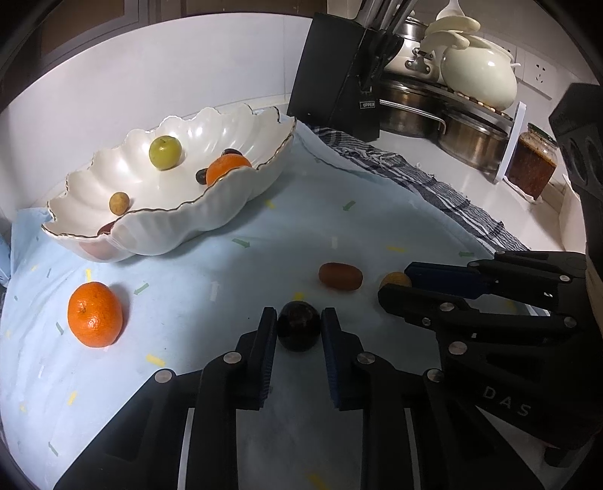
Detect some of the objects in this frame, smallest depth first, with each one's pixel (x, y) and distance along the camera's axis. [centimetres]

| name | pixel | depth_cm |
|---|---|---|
| red-brown oval fruit | [341, 276] | 14.7 |
| small tan round fruit | [119, 202] | 19.3 |
| white scalloped bowl | [120, 207] | 19.5 |
| black white striped cloth | [492, 234] | 19.6 |
| green round fruit | [165, 152] | 24.4 |
| black knife block | [334, 64] | 25.2 |
| stainless steel pot | [478, 143] | 29.5 |
| stainless steel pot | [404, 110] | 35.1 |

